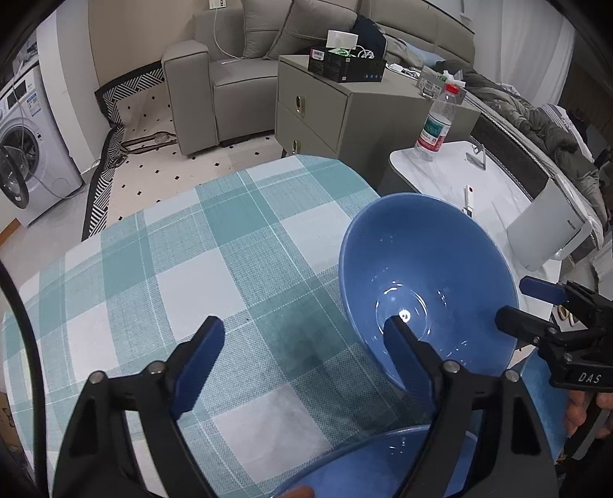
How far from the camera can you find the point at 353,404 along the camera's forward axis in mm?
169

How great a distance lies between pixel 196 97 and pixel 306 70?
0.516 meters

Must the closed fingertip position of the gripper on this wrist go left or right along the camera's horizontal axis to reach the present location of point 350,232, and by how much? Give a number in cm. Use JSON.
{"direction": "right", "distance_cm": 3.0}

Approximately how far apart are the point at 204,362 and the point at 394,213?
6.80 inches

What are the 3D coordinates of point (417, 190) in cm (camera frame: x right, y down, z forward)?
(24.6, -14.0, 46.0)

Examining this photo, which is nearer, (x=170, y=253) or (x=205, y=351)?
(x=205, y=351)

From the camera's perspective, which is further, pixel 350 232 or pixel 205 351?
pixel 350 232

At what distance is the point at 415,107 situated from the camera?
507 mm

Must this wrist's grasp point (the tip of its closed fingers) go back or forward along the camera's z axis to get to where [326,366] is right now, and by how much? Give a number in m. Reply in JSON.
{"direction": "forward", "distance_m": 0.056}

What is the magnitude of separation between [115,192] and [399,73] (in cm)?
134.5

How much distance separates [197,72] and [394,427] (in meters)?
1.092

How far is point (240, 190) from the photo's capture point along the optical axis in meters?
0.280

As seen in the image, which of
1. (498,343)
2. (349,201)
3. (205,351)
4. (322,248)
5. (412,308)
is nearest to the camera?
(205,351)

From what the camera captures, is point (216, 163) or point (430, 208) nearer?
point (430, 208)

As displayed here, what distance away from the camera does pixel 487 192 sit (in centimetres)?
51.6

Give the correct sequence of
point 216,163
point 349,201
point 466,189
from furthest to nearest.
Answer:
point 216,163
point 466,189
point 349,201

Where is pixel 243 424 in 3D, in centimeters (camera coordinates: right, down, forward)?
(-5.1, 14.0, 15.2)

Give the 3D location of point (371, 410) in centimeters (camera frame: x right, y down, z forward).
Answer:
(5.8, 13.6, 16.7)

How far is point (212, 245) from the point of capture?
23.7 centimetres

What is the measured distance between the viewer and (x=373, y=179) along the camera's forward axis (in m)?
0.718

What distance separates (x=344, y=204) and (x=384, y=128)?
1.331 feet

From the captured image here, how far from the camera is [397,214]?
186 millimetres

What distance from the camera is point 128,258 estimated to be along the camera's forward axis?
0.215 metres

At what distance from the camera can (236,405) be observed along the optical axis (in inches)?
6.31

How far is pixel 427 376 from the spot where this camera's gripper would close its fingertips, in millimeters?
78

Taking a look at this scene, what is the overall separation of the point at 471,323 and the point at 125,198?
121.0 cm

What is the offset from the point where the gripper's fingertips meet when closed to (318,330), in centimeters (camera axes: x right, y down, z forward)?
(1.3, 3.3, 7.2)
